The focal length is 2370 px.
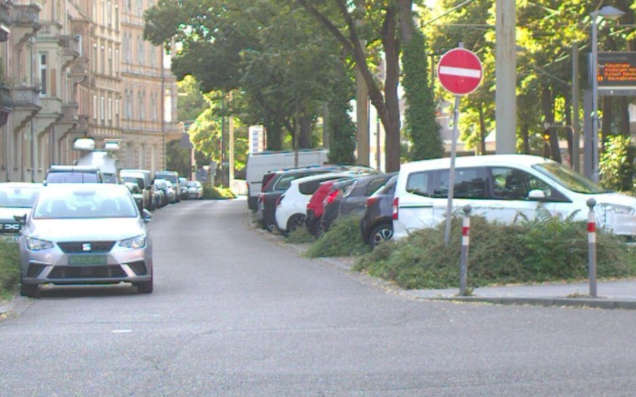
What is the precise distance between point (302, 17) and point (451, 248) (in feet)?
143

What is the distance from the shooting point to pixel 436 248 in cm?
3046

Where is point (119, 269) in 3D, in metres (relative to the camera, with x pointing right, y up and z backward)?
(-2.54, -0.90, -30.20)

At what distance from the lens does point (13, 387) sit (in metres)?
15.4

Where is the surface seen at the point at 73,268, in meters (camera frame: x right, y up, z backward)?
(-3.12, -0.89, -30.12)

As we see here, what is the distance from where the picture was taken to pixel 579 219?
94.7 feet

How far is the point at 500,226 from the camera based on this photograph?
3004 centimetres

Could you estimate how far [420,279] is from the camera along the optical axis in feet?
96.5

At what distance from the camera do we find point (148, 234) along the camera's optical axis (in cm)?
3031

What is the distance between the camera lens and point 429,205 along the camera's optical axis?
121 feet

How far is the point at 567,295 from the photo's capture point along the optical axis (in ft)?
84.3

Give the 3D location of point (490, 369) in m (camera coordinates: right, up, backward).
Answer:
(1.19, -1.17, -16.37)

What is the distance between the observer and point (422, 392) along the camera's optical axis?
14730mm
